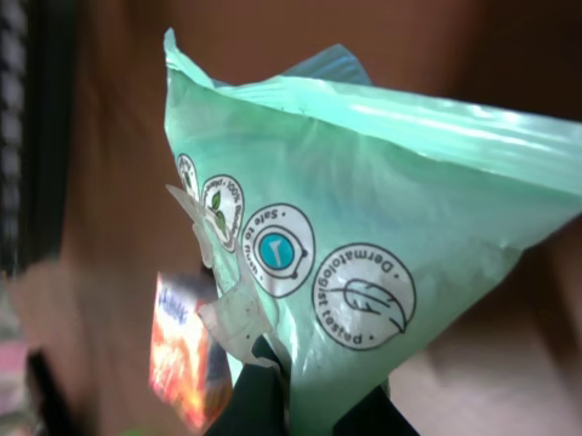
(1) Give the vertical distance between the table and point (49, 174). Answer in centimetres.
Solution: Around 1.6 cm.
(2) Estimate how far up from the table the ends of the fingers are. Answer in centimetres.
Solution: Around 6.6 cm.
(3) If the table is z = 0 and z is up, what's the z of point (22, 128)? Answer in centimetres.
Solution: Around 4.3 cm.
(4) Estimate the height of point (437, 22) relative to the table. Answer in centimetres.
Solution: Around 0.0 cm.
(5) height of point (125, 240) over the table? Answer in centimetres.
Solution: Around 0.0 cm.
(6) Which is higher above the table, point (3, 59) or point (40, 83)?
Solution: Point (3, 59).
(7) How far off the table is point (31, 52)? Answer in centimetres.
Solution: Around 3.7 cm.
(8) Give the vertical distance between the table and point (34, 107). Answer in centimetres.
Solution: Around 3.3 cm.
